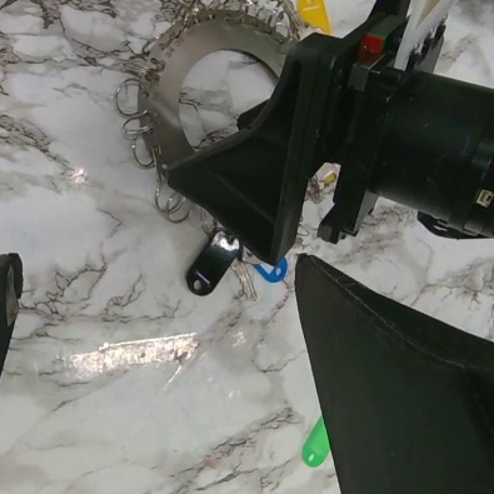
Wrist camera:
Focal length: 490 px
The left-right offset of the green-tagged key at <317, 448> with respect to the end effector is 11 centimeters right.
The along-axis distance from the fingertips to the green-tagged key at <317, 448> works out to 1 centimeter.
